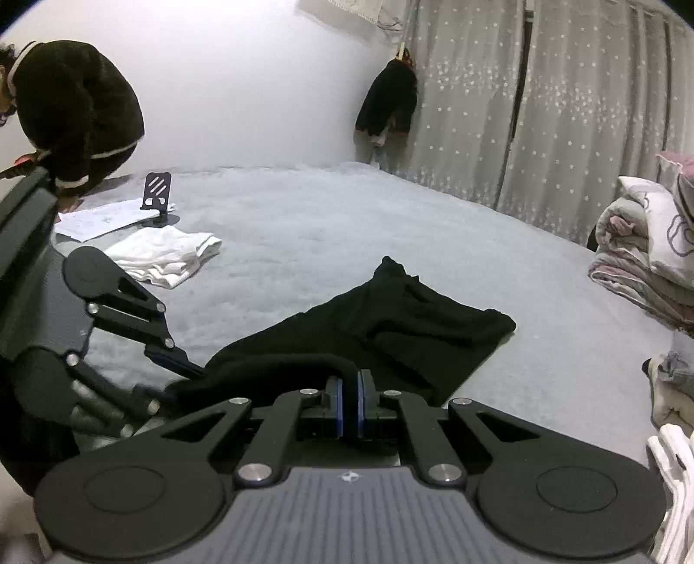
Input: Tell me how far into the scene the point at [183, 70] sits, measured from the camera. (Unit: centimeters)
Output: 137.7 cm
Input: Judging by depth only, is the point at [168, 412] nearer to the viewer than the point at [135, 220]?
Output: yes
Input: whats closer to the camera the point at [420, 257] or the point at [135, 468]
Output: the point at [135, 468]
